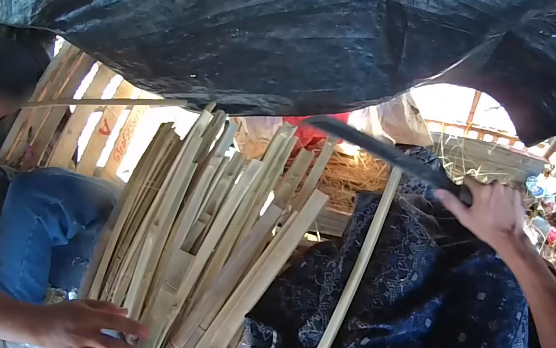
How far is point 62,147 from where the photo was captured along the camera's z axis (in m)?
0.77

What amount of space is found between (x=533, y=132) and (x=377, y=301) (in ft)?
1.93

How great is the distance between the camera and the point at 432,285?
475mm

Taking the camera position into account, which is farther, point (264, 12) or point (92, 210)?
point (92, 210)

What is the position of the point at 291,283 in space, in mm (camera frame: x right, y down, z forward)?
(25, 211, 604)

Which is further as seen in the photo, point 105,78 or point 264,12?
point 105,78

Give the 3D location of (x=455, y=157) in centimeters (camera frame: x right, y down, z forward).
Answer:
(64.7, -8.2, 107.7)

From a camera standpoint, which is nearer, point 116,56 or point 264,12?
point 264,12

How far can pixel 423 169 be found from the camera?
18.31 inches

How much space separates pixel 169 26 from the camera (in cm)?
52.3

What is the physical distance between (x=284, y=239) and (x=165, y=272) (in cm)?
25.1

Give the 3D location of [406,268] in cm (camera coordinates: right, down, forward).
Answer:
(21.1, 15.2, 48.9)

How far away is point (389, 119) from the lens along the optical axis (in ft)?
3.23

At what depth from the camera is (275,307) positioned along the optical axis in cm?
58.8

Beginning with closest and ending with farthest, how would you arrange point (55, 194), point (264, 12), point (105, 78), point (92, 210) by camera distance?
point (264, 12)
point (55, 194)
point (92, 210)
point (105, 78)

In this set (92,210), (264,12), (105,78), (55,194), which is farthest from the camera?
(105,78)

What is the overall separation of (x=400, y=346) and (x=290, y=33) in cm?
56.6

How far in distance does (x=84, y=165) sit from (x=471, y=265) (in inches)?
42.25

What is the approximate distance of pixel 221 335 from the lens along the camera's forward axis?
1.840ft

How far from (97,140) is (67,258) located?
384mm

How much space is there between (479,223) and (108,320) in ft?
1.69

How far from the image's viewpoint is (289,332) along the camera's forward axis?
21.70 inches

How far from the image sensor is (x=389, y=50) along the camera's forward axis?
1.795ft
